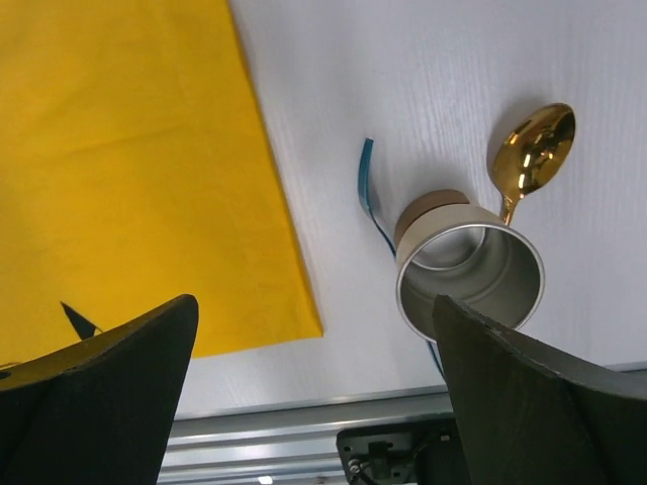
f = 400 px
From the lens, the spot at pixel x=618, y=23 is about 0.23 m away.
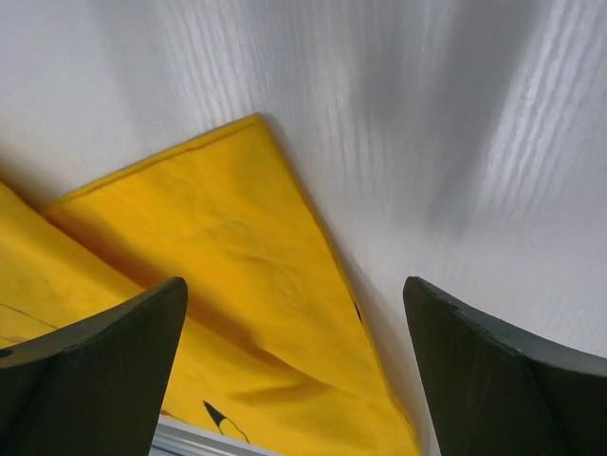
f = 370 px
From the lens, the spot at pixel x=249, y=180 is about 0.17 m away.
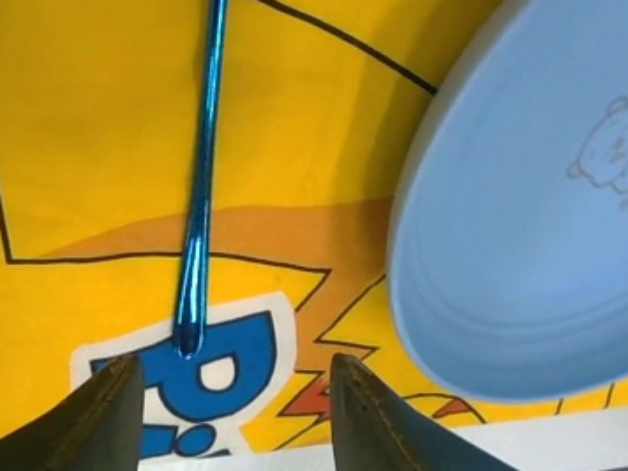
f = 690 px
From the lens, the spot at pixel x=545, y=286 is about 0.28 m away.
